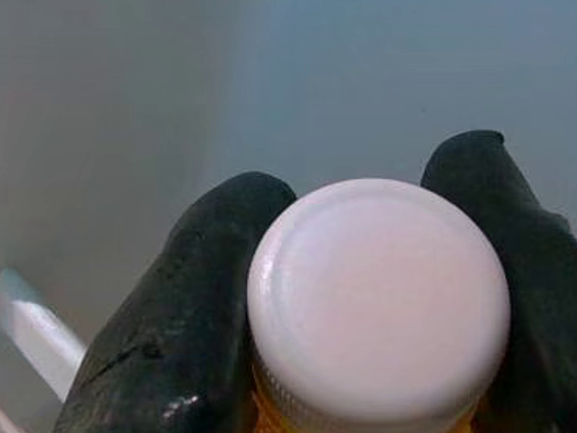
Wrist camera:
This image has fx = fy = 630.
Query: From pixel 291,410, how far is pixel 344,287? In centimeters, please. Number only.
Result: 1.4
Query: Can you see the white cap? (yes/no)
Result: Yes.
